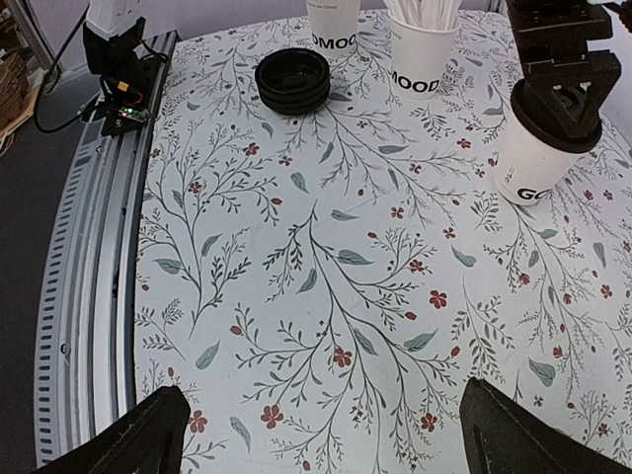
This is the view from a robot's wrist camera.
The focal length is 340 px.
Prompt: Tell me how far into the scene the surface at <168, 223> sits, measured from the camera. No need to be exact. Don't use digits.
Response: three hundred twenty-nine millimetres

Prompt: Tell me how far into the scene the surface at <212, 417> sits, measured from the camera. No need to be exact. Don't use digits.
Response: two hundred thirty-six millimetres

Prompt: Tell me how far into the scene the surface at <435, 129> sits, measured from the camera. No need to be exact. Don't use digits.
Response: three hundred seventy-six millimetres

Prompt: Tell me how far into the scene the surface at <532, 399> sits, measured from the camera. No need to be exact. Don't use digits.
Response: two hundred twenty-three millimetres

Prompt: Tell me how far into the scene the surface at <512, 170> sits, measured from the camera. No need to be exact. Don't use digits.
Response: two hundred eighty-one millimetres

